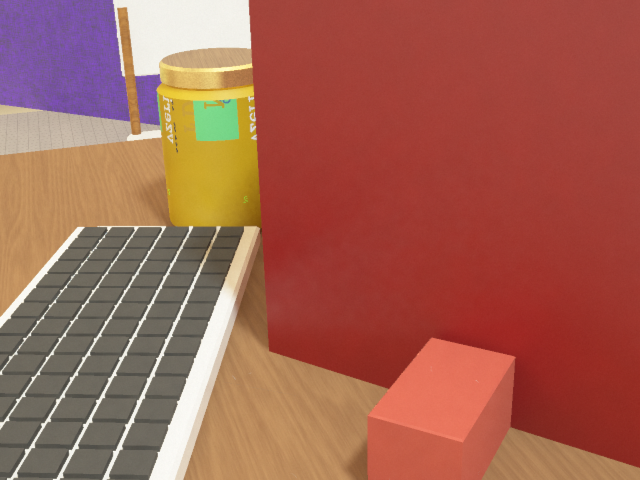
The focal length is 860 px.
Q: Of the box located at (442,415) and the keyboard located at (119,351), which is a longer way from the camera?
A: the keyboard
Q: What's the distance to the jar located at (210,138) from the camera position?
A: 574mm
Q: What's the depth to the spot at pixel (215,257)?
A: 538mm
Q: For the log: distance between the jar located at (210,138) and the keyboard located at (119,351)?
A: 189mm
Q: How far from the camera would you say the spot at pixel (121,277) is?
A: 515mm
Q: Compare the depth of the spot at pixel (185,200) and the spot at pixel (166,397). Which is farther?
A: the spot at pixel (185,200)
